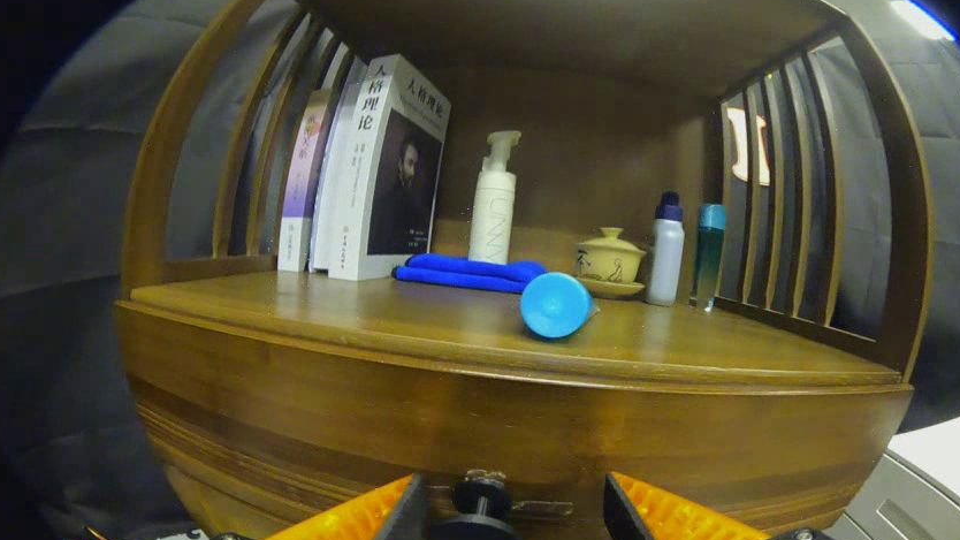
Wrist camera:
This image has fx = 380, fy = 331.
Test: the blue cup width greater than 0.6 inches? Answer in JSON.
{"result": true}
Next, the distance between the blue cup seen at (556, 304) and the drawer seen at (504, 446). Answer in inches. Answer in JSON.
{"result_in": 2.9}
